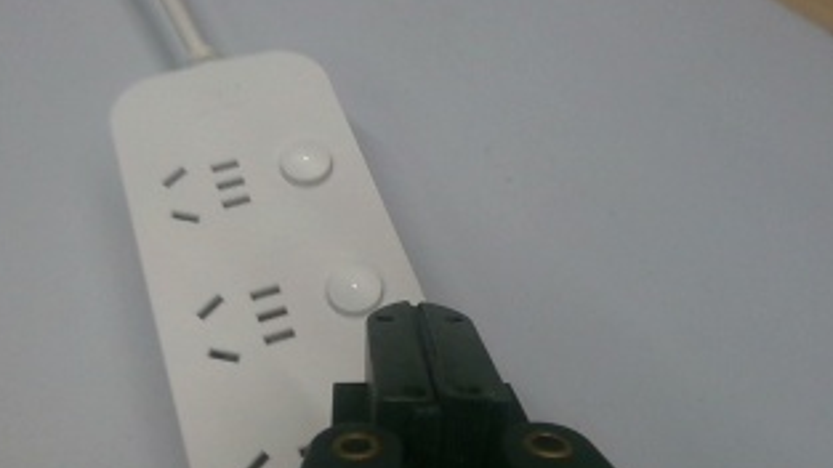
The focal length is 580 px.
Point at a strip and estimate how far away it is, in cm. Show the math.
Location: (227, 261)
Edge pixels: (154, 314), (405, 253)
Size in pixels = √((405 - 154)² + (314 - 253)²) = 258 px
Physical size ≈ 6.6 cm
Distance = focal length × physical size / size in pixels = 580 × 6.6 / 258 = 14.8 cm
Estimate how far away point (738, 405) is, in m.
0.174
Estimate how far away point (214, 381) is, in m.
0.137
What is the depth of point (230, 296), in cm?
14.6
